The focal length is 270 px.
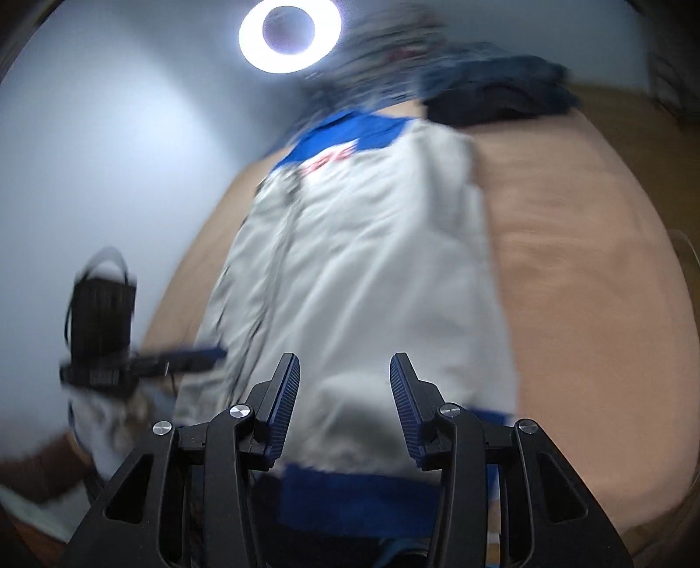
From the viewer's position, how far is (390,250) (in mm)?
273

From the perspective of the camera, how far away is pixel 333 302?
0.279 metres

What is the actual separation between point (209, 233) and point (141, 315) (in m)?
0.287

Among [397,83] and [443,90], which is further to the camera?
[397,83]

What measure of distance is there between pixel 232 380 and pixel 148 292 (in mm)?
494

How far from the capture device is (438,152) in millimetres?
320

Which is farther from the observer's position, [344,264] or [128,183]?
[128,183]

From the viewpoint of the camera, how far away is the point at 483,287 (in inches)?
8.50

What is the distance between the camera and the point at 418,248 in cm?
25.6

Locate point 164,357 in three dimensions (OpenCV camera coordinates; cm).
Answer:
(-18.6, 7.2, 22.7)

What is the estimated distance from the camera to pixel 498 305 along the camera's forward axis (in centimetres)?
20.6

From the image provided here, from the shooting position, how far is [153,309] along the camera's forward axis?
58.3 cm

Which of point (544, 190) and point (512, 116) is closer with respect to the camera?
point (544, 190)

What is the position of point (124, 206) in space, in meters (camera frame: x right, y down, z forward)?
(-0.563, -0.209, 0.491)

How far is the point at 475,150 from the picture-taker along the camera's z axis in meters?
0.311

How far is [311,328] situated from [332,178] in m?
0.274

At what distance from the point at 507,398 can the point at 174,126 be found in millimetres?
931

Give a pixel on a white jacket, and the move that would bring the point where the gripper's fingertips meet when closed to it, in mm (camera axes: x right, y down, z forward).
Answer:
[363,262], offset (19, -64, 162)

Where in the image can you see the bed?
[590,284]
